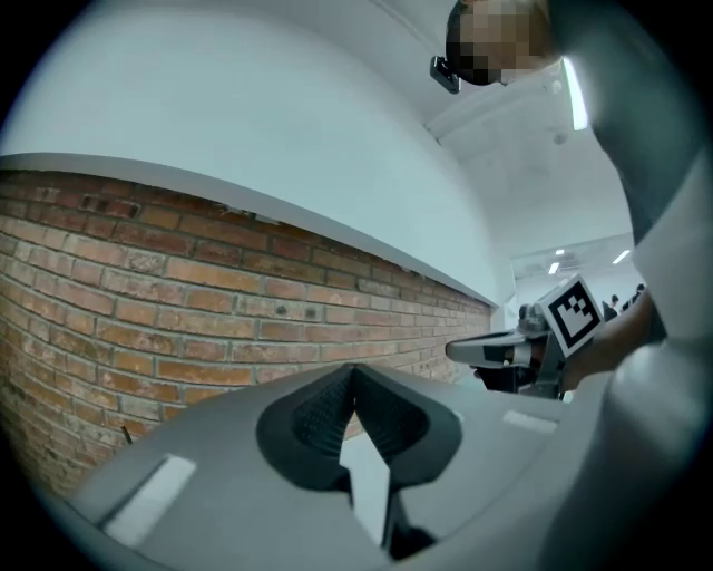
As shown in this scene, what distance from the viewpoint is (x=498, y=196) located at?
1.98 metres

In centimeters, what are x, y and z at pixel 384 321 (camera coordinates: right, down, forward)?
(12.0, 14.7, 64.7)

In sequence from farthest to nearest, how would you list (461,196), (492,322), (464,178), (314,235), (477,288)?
(492,322) > (464,178) > (461,196) > (477,288) > (314,235)

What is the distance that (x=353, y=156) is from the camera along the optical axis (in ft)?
1.53

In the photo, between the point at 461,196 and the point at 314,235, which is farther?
the point at 461,196

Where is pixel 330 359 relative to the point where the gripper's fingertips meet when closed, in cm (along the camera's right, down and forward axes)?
(-8.1, 17.6, 37.5)

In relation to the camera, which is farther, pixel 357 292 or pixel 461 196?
pixel 461 196

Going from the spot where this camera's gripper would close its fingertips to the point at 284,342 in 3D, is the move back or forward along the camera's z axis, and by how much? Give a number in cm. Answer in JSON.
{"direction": "forward", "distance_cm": 30.3}

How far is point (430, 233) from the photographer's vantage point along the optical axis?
70.4 cm

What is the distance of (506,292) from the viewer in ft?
5.94

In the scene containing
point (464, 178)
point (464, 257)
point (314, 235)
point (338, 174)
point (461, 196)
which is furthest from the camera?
point (464, 178)

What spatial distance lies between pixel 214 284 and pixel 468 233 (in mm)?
1534

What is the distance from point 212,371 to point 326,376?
401mm

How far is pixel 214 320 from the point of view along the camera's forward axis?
1.045 ft

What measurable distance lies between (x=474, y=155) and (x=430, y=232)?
1.88 meters

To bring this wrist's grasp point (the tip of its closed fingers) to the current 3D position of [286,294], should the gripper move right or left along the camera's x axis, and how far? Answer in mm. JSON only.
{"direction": "left", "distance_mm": 189}

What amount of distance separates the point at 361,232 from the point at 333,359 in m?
0.39

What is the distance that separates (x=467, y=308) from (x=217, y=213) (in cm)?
166.8

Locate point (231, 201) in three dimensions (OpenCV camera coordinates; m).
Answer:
(-0.282, -0.191, 0.313)

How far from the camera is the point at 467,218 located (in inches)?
48.28

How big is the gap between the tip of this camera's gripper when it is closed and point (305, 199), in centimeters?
36.3

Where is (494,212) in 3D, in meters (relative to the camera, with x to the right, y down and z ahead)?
(2.150, -1.108, 2.035)

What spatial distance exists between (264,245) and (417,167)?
33.09 inches

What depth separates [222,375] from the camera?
306 millimetres

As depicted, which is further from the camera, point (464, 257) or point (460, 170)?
point (460, 170)

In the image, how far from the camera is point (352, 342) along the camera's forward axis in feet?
1.78

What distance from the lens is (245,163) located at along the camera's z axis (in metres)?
0.27
